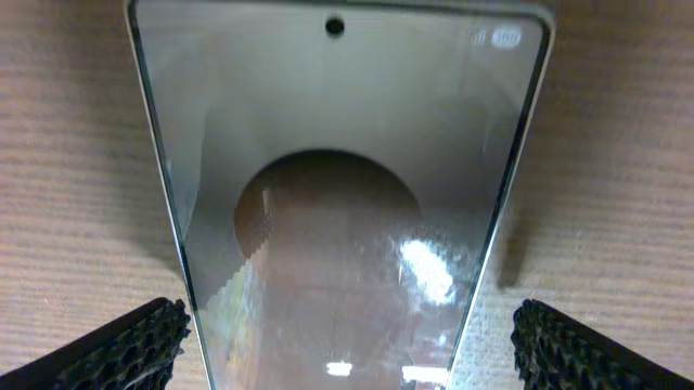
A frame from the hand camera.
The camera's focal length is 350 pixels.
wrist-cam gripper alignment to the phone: left: 0.00m, up: 0.06m
